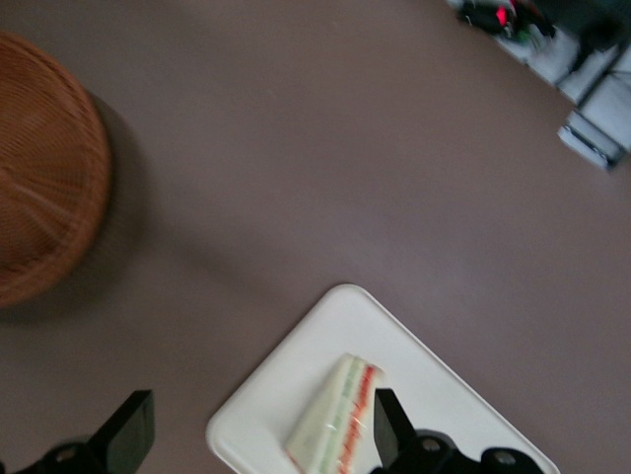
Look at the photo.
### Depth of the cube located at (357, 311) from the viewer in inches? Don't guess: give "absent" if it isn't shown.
absent

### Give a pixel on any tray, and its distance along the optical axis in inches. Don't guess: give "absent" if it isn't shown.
(325, 337), 17.9 inches

